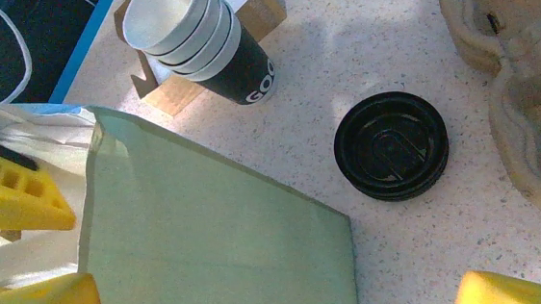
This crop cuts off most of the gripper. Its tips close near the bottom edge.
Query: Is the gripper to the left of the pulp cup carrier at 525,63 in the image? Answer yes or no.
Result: yes
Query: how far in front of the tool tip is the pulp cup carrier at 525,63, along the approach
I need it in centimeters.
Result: about 17.3 centimeters
